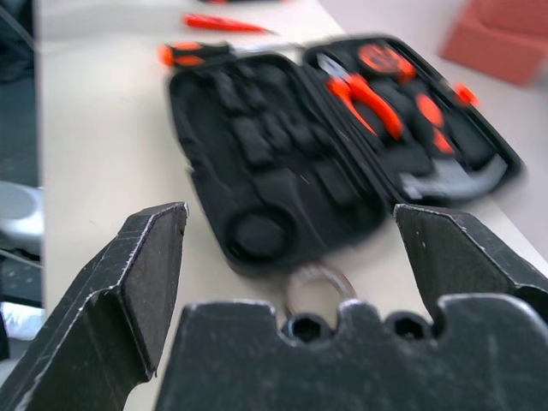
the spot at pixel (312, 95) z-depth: 34 centimetres
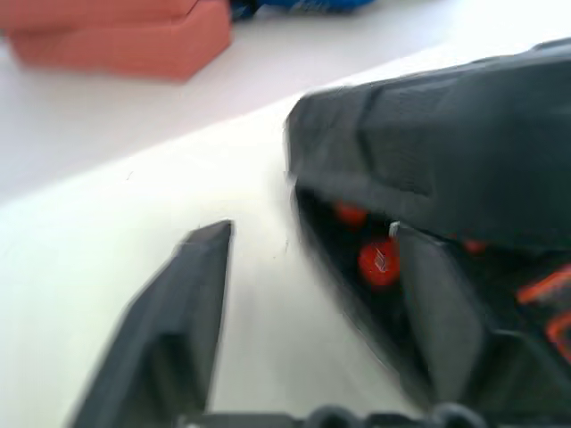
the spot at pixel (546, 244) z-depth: 7 centimetres
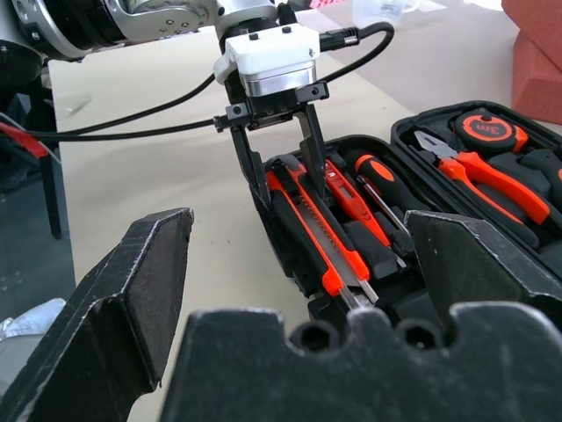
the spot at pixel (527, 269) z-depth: 6 centimetres
